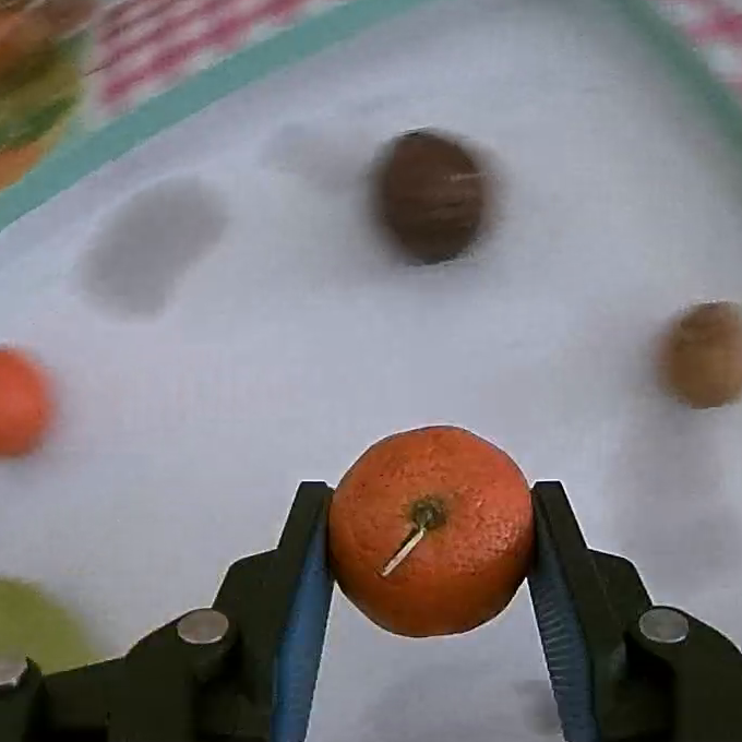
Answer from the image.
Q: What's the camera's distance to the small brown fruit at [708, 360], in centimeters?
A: 14.9 centimeters
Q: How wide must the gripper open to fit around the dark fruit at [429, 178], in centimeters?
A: 3.0 centimeters
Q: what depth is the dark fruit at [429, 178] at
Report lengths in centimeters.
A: 17.1 centimeters
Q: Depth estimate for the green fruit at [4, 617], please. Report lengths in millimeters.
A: 138 millimeters
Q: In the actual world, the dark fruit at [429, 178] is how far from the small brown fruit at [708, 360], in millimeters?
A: 84 millimeters
